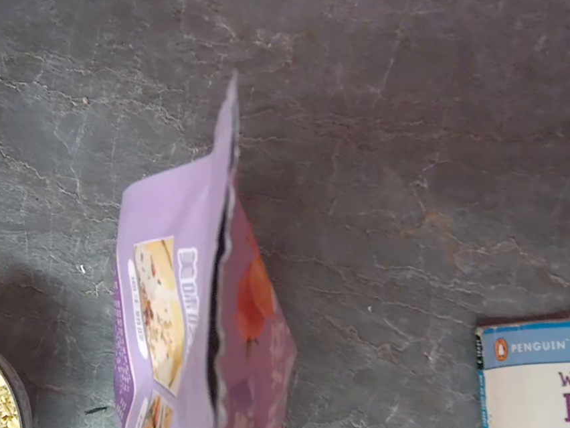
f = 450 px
| sensor-to-point at x=199, y=31 distance | 30.5 centimetres. |
| the point at x=441, y=407 distance from viewpoint | 29.3 centimetres. |
| d(the point at x=283, y=204, the point at x=441, y=407) | 15.4 centimetres. |
| viewer distance to the point at x=543, y=110 | 32.6 centimetres. |
| the point at x=543, y=110–the point at x=389, y=138 distance | 9.5 centimetres. |
| range the point at x=199, y=31 to the point at x=96, y=87 | 7.5 centimetres. |
| viewer distance to the point at x=283, y=204 | 29.7 centimetres. |
| estimated depth of the point at x=389, y=138 | 31.2 centimetres. |
